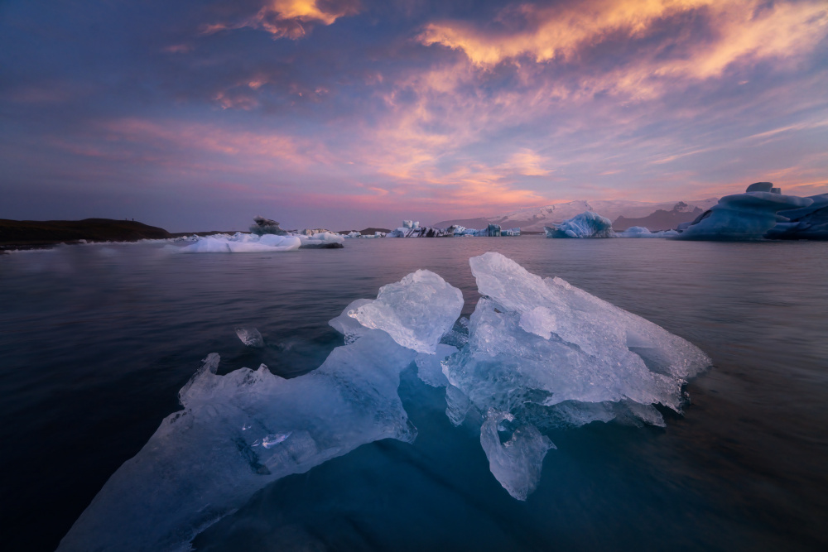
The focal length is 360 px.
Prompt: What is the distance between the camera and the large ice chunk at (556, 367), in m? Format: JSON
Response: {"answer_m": 1.128}

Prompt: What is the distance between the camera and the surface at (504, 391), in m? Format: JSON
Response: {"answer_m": 1.131}

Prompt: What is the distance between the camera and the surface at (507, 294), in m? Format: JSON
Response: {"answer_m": 1.246}

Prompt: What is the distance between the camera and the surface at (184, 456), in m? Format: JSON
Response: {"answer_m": 1.034}

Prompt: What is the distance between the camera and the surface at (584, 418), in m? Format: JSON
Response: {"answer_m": 1.118}

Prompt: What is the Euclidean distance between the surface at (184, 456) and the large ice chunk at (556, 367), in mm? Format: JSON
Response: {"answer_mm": 1136}

